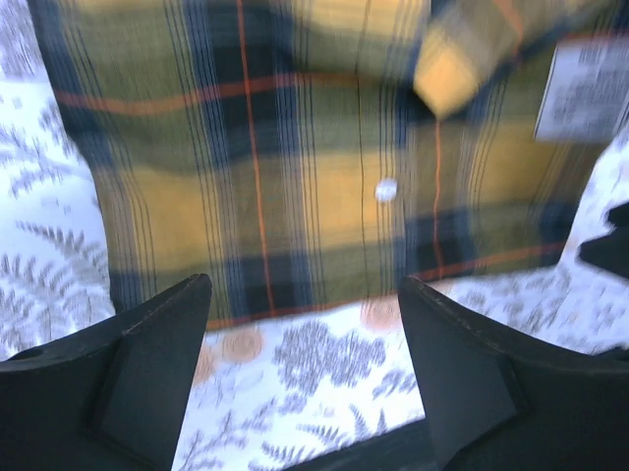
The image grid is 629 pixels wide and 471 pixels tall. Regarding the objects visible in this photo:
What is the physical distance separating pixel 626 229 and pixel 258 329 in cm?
21.0

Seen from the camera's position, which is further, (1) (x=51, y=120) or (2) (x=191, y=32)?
(1) (x=51, y=120)

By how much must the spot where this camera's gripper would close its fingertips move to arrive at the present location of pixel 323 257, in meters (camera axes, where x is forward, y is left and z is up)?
(0.077, -0.011, 0.007)

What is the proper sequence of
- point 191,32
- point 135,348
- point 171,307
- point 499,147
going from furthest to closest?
point 499,147 → point 191,32 → point 171,307 → point 135,348

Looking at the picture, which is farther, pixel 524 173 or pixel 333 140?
pixel 524 173

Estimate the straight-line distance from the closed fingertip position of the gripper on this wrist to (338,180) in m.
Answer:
0.08

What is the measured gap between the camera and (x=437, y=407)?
0.351 feet

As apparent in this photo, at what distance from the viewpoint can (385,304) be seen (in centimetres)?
27.9

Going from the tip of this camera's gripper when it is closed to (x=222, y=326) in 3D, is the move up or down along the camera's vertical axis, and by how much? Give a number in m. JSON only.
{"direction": "down", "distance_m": 0.035}

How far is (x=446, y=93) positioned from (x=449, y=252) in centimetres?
10.1

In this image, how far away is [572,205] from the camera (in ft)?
0.79

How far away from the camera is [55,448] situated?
0.208 ft

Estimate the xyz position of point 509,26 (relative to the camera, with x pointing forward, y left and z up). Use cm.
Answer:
(17.2, -9.2, 9.6)

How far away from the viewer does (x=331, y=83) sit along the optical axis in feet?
0.63

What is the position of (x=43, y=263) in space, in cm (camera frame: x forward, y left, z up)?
(22.3, 15.4, -1.4)

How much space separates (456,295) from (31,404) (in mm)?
281

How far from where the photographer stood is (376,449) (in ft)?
1.03

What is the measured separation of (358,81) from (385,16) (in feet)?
0.11

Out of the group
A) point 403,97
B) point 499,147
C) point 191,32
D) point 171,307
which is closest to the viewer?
point 171,307

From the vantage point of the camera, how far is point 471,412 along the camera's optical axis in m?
0.09

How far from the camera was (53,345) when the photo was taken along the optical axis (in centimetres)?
8.1

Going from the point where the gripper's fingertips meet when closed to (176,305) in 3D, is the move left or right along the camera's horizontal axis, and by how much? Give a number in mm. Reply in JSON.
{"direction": "left", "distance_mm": 37}

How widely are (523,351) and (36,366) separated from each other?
8.9 cm

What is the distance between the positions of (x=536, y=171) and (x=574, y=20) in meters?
0.08

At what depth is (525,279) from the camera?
0.30m

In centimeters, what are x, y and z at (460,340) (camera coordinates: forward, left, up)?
(9.2, -3.7, -2.4)
